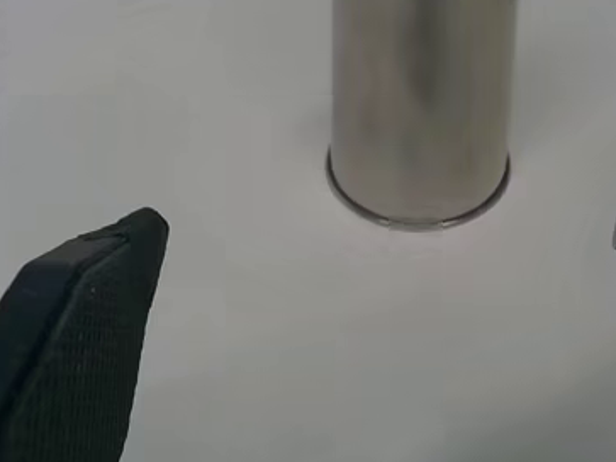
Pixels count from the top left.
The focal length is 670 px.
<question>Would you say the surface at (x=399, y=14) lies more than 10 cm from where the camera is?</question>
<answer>yes</answer>
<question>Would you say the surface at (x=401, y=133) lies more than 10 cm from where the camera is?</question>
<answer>yes</answer>
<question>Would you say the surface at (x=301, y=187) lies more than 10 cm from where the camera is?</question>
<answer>yes</answer>
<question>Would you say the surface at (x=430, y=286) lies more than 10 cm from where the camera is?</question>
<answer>yes</answer>
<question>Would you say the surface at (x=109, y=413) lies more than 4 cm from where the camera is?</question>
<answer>yes</answer>
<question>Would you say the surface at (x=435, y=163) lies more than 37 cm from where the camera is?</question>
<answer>no</answer>
